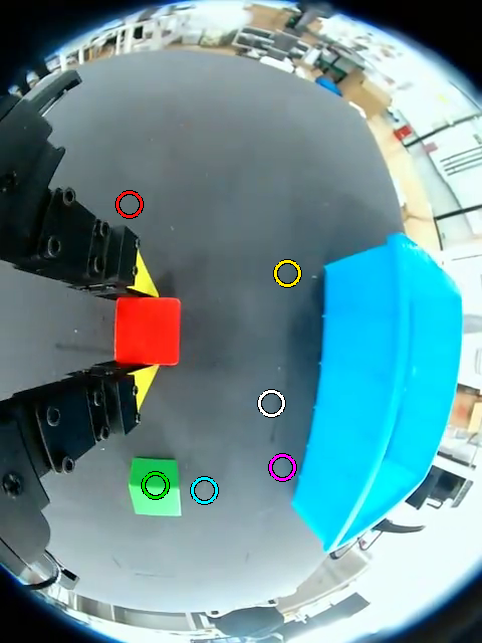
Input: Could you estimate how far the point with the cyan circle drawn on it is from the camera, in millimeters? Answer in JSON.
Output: {"value_mm": 126}
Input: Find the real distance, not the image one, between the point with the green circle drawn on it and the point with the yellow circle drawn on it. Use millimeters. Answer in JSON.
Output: {"value_mm": 156}
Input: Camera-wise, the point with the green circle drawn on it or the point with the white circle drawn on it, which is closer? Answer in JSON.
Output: {"value": "point with the green circle drawn on it"}
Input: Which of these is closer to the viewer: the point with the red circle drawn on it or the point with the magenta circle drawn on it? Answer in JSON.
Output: {"value": "point with the red circle drawn on it"}
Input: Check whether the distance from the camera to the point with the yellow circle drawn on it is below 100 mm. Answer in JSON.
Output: {"value": false}
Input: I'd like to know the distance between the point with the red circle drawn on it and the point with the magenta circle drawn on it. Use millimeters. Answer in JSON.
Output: {"value_mm": 221}
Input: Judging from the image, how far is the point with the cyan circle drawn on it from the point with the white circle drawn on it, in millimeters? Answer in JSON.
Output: {"value_mm": 87}
